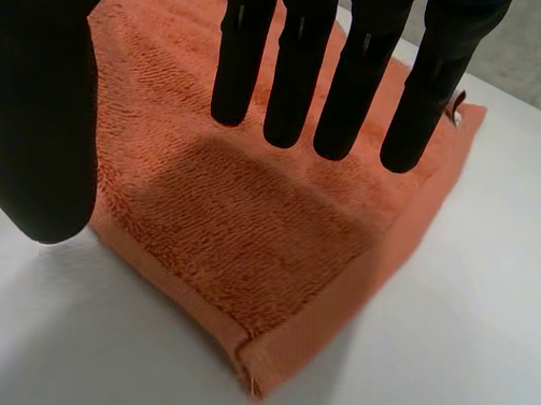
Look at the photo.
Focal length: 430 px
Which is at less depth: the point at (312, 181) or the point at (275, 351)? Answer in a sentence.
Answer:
Of the point at (312, 181) and the point at (275, 351), the one in front from the camera's view is the point at (275, 351).
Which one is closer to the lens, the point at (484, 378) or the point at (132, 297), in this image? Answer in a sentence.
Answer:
Of the point at (484, 378) and the point at (132, 297), the shallower in depth is the point at (132, 297).
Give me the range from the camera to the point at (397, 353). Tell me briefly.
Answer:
The camera depth at the point at (397, 353) is 14.8 cm.
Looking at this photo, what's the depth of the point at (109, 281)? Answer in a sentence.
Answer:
Along the camera's viewing axis, the point at (109, 281) is 12.3 cm out.
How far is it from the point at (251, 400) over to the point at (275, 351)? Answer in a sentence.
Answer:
Taking depth into account, the point at (251, 400) and the point at (275, 351) are 1.8 cm apart.
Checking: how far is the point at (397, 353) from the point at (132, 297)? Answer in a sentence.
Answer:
A straight line from the point at (397, 353) to the point at (132, 297) would be 9.2 cm long.
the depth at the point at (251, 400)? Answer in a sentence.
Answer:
The distance between the camera and the point at (251, 400) comes out to 11.4 cm.
